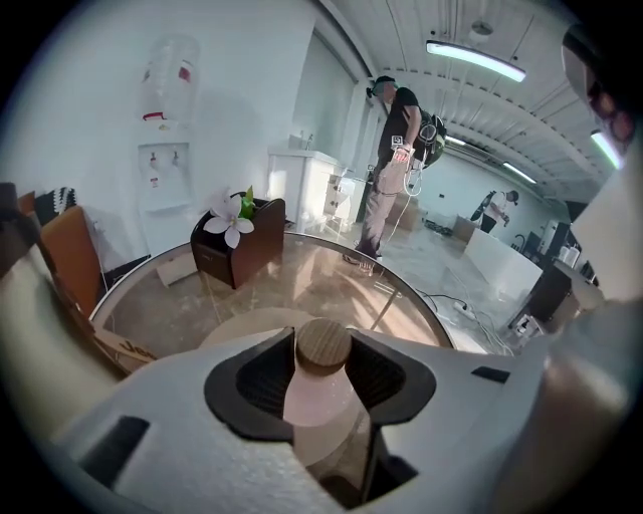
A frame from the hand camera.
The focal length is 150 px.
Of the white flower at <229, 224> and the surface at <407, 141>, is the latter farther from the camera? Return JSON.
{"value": true}
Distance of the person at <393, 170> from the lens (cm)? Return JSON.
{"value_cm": 91.1}
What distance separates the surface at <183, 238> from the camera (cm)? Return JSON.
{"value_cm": 62.4}
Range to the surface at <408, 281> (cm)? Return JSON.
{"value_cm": 119.6}
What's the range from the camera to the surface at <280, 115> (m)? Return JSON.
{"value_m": 1.057}
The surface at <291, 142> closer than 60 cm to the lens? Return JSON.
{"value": false}
